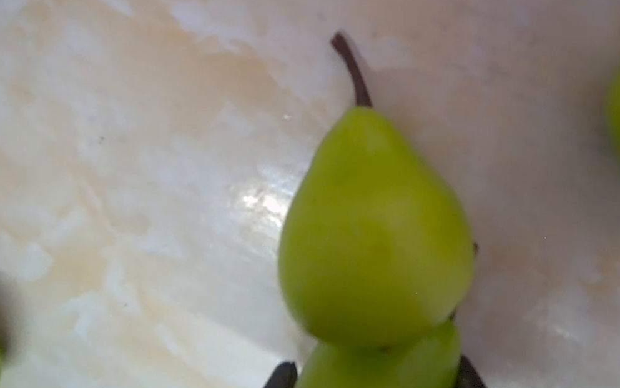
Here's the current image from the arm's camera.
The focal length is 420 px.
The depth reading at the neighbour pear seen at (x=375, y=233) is 2.4 inches.
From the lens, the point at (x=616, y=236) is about 2.9 inches away.
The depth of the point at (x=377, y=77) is 3.0 inches.
